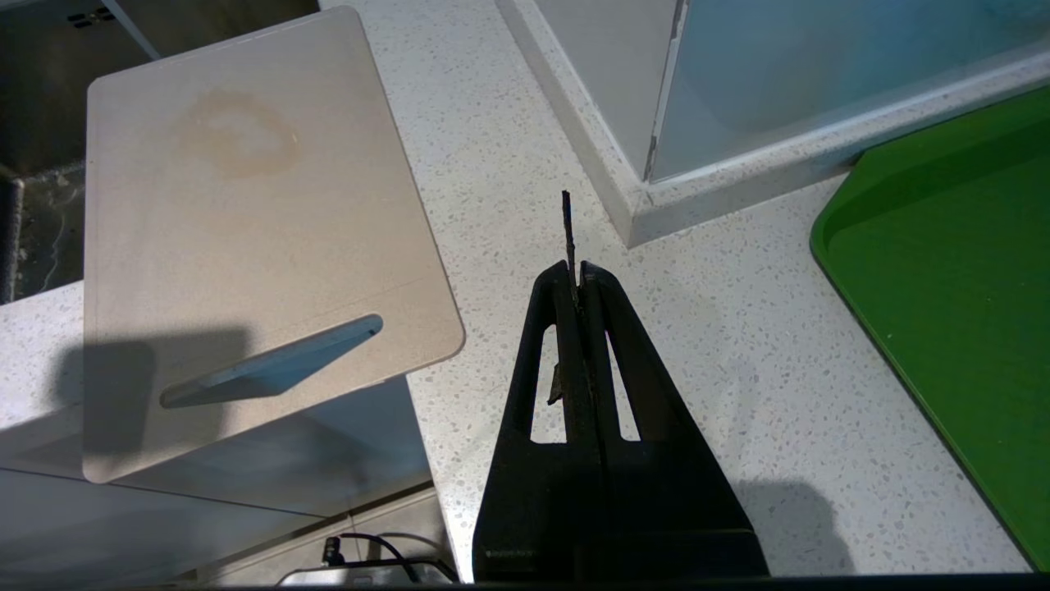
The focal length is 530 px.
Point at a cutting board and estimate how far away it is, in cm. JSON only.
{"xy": [246, 247], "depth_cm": 39.1}
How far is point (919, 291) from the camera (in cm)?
35.1
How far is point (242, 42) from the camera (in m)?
0.493
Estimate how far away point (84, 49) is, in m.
0.647
